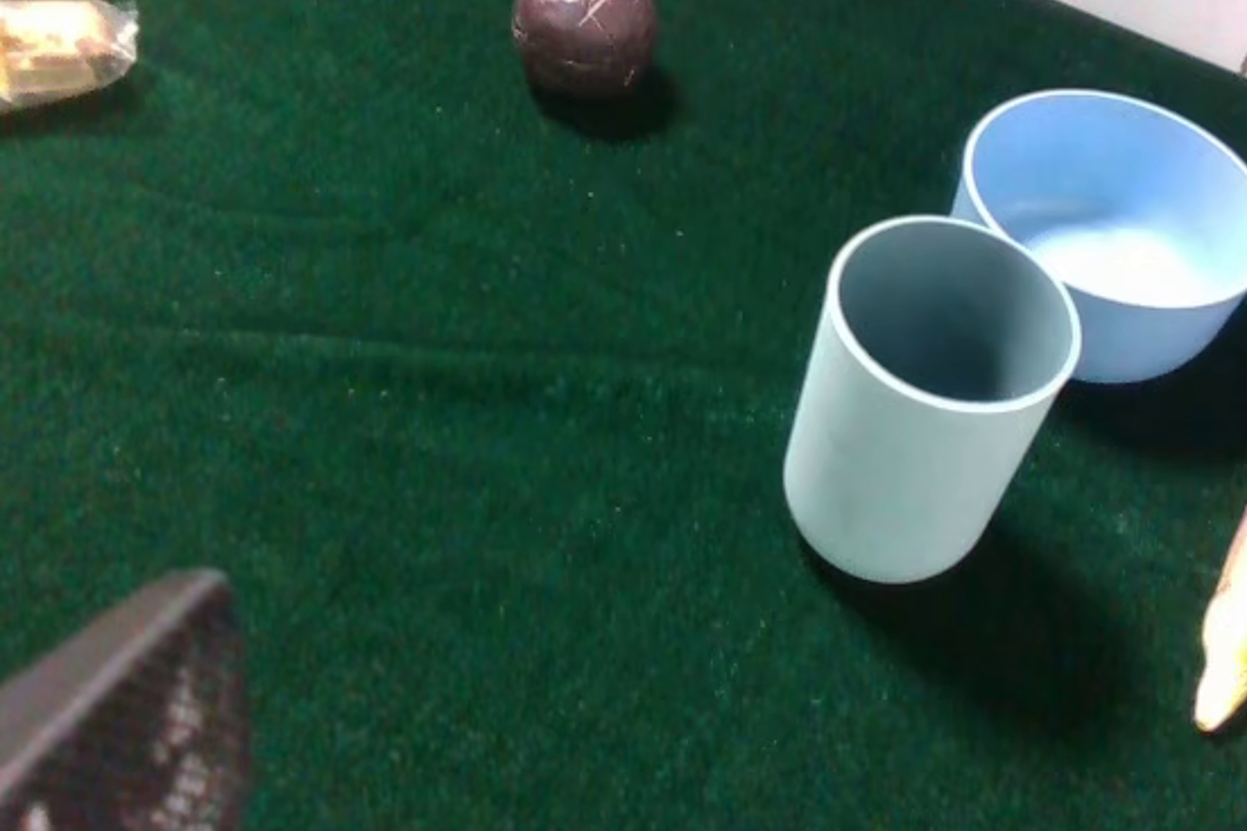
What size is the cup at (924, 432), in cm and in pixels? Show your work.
True span ≈ 11.3 cm
Edges: (888, 582), (975, 225)
Apparent span = √((975 - 888)² + (582 - 225)²) = 367 px
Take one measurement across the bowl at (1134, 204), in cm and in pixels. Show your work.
True span ≈ 11.4 cm
Edges: (1028, 95), (1212, 338)
Apparent span = √((1212 - 1028)² + (338 - 95)²) = 305 px
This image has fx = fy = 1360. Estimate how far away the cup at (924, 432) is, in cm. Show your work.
Distance = focal length × true span / apparent span = 1360 × 11.3 / 367 = 41.9 cm
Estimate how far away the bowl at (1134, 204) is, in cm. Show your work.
Distance = focal length × true span / apparent span = 1360 × 11.4 / 305 = 50.8 cm
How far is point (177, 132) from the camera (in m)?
0.532
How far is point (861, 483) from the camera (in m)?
0.391
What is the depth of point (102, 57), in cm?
52.3
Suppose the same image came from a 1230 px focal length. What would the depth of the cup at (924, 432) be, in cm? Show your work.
Distance = focal length × true span / apparent span = 1230 × 11.3 / 367 = 37.9 cm
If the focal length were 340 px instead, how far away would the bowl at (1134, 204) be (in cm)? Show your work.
Distance = focal length × true span / apparent span = 340 × 11.4 / 305 = 12.7 cm
